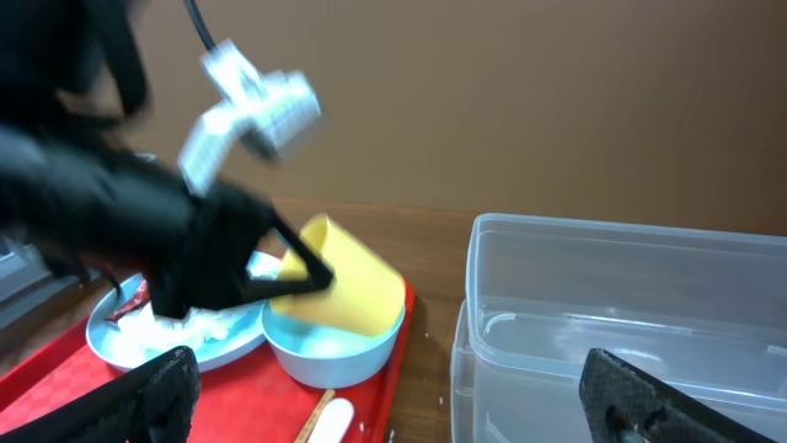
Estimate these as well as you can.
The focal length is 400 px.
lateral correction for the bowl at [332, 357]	left
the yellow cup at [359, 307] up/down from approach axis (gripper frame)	down: 12 centimetres
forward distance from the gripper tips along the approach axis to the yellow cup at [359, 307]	18 centimetres
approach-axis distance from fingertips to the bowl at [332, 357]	15 centimetres
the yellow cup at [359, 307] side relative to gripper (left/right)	left
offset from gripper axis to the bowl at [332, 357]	left: 4 centimetres; down: 14 centimetres
